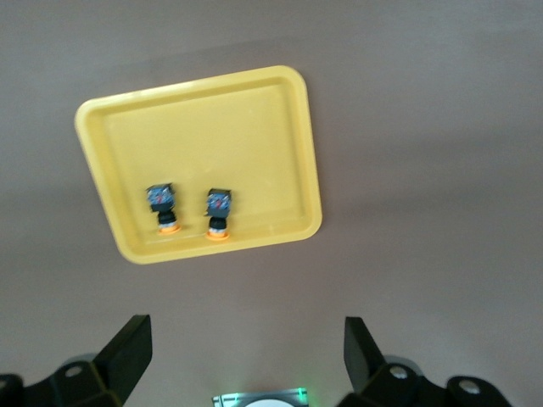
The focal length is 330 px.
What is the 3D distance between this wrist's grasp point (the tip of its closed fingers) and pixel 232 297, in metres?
0.449

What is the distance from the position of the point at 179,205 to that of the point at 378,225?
0.335 metres

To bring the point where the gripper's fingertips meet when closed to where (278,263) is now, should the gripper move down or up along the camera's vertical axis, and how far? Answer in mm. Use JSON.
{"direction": "down", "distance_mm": 42}

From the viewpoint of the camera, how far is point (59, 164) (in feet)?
1.690

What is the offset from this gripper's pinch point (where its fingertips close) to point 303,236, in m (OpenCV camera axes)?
(0.059, -0.008, 0.368)

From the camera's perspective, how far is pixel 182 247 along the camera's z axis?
0.547 meters

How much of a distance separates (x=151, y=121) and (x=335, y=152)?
286 millimetres

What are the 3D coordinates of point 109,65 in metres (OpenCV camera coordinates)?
(-0.238, -0.201, 0.470)

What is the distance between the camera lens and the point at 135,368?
0.132 metres

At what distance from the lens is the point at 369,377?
11.3cm

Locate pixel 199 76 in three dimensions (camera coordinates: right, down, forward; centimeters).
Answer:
(-10.8, -18.7, 47.7)

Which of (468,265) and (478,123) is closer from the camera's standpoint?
(478,123)

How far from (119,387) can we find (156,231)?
0.460 meters

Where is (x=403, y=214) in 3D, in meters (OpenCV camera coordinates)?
(0.217, 0.017, 0.549)

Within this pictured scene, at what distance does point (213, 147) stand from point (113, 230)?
0.694ft

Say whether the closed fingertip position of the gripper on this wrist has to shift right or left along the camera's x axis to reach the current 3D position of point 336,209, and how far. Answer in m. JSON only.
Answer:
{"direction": "right", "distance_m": 0.115}

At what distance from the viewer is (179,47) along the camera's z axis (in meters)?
0.464

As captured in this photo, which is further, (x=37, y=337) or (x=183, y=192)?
(x=37, y=337)

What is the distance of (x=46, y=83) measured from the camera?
0.476 meters

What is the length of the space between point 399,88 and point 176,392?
70.1cm

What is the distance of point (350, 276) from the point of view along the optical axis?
58.5cm

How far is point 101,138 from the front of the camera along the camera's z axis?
0.499 meters

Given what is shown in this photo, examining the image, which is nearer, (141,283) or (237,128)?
(237,128)

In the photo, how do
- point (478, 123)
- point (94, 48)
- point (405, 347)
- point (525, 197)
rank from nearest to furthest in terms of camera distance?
point (94, 48) → point (478, 123) → point (525, 197) → point (405, 347)

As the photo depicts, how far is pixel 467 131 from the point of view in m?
0.507

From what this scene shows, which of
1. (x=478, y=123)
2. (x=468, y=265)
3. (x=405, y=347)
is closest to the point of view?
(x=478, y=123)

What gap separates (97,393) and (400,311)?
60.9 cm
